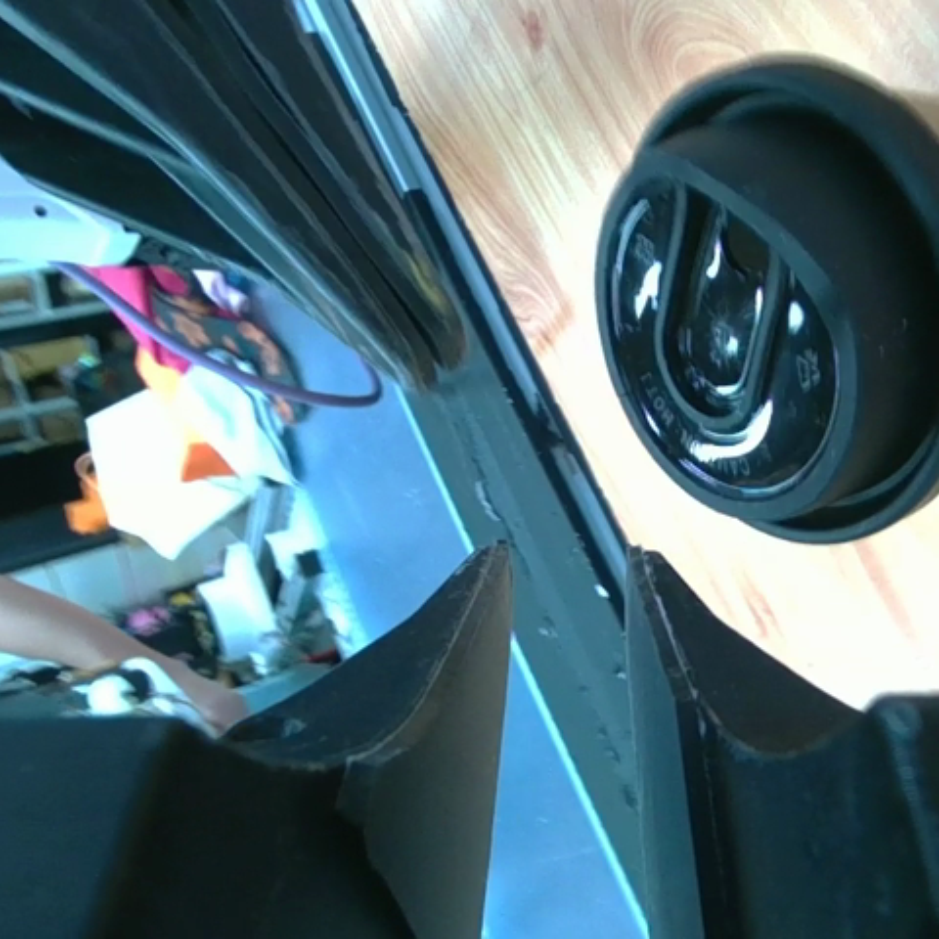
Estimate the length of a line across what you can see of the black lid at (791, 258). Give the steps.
True size ≈ 8.2 cm
Edge pixels: (761, 67), (836, 538)
Size in pixels = sqrt((836 - 761)^2 + (538 - 67)^2) = 477 px
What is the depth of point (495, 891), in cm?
69.9
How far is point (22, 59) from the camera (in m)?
0.108
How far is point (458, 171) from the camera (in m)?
0.435
